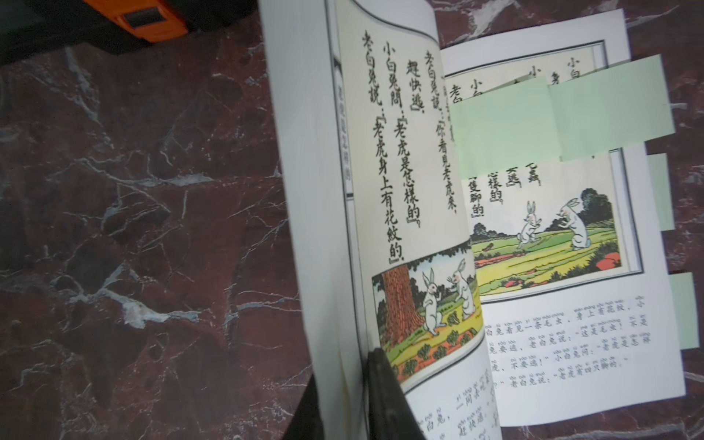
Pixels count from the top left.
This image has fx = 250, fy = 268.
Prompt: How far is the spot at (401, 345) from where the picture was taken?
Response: Around 10 cm.

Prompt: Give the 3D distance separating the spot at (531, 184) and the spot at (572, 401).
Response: Around 16 cm.

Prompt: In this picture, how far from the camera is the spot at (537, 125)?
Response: Around 18 cm.

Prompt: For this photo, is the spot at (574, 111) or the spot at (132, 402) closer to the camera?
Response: The spot at (574, 111).

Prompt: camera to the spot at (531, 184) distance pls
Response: Around 18 cm.

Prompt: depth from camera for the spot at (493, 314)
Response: Around 18 cm.

